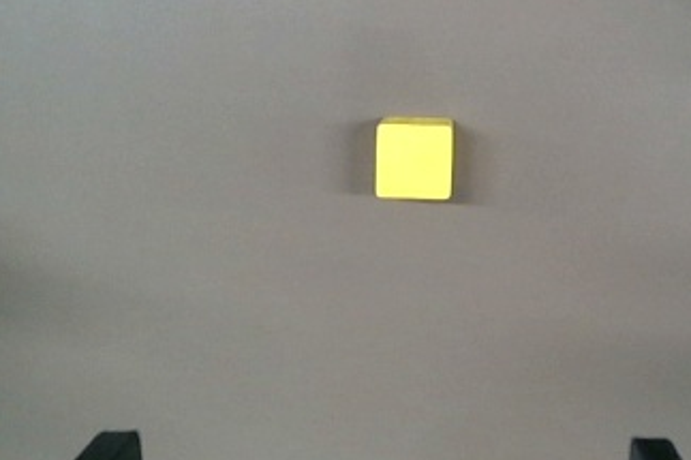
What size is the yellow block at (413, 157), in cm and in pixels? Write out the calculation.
Physical span ≈ 5.2 cm
Opposite edges: (413, 118), (413, 197)
Span in the image = 197 − 118 = 79 px
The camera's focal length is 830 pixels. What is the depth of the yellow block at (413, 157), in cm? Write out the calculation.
Distance = focal length × physical span ÷ span in the image = 830 × 5.2 ÷ 79 = 54.6 cm
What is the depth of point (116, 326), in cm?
61.8
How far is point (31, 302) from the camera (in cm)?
61.6
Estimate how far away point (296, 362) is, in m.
0.620
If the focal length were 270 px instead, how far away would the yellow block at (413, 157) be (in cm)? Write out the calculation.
Distance = focal length × physical span ÷ span in the image = 270 × 5.2 ÷ 79 = 17.8 cm
